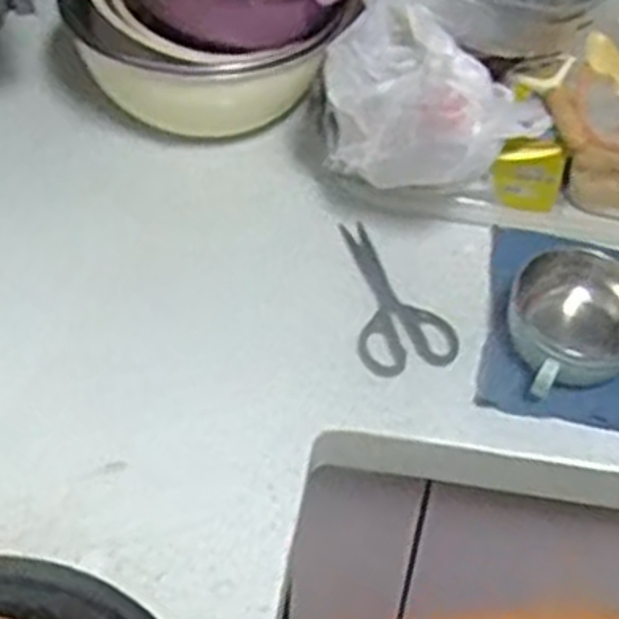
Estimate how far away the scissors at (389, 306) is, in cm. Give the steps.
Opposite edges: (338, 225), (455, 358)
Actual span across the line of sight ≈ 14.8 cm
Span in the image = √((455 − 338)² + (358 − 225)²) = 177 px
Focal length ≈ 1060 px
Depth = focal length × actual span / span in the image = 1060 × 14.8 / 177 = 88.6 cm
